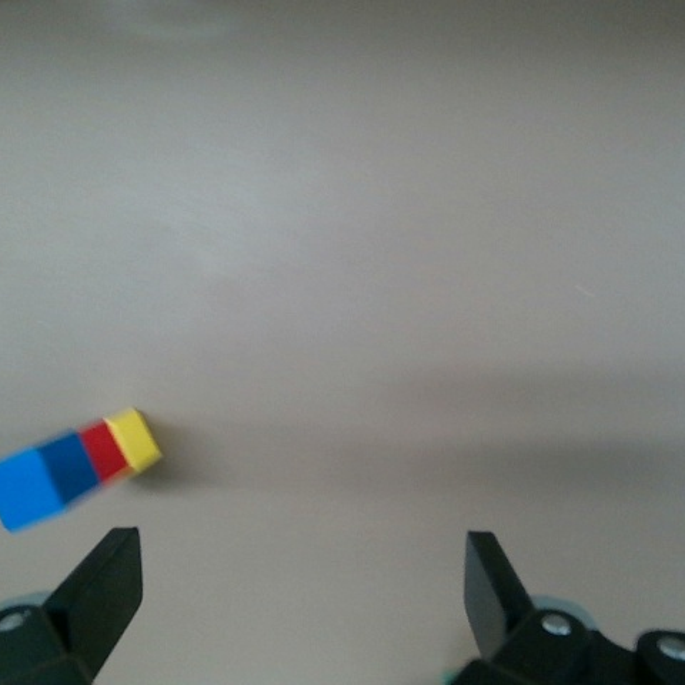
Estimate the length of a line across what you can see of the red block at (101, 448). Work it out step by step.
Physical size: about 4.7 cm
Opposite edges: (90, 426), (116, 477)
Size in pixels = sqrt((116 - 90)^2 + (477 - 426)^2) = 57 px
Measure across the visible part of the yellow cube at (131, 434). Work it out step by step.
Physical size: about 5.5 cm
Opposite edges: (120, 413), (148, 465)
Size in pixels = sqrt((148 - 120)^2 + (465 - 413)^2) = 59 px
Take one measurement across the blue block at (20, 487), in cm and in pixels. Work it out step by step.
Physical size: about 4.9 cm
Opposite edges: (7, 458), (36, 522)
Size in pixels = sqrt((36 - 7)^2 + (522 - 458)^2) = 70 px
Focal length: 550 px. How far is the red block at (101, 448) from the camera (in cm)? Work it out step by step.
Depth = focal length * physical size / size in pixels = 550 * 4.7 / 57 = 45.4 cm
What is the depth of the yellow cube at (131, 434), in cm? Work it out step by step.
Depth = focal length * physical size / size in pixels = 550 * 5.5 / 59 = 51.3 cm
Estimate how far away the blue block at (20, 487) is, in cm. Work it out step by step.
Depth = focal length * physical size / size in pixels = 550 * 4.9 / 70 = 38.5 cm
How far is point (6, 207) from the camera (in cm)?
51.3
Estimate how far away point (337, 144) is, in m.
0.47
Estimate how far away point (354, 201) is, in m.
0.48
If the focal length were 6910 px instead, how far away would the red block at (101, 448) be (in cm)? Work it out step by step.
Depth = focal length * physical size / size in pixels = 6910 * 4.7 / 57 = 569.8 cm
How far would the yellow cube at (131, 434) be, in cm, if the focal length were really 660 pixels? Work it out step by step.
Depth = focal length * physical size / size in pixels = 660 * 5.5 / 59 = 61.5 cm
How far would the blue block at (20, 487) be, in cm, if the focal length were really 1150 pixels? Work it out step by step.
Depth = focal length * physical size / size in pixels = 1150 * 4.9 / 70 = 80.5 cm
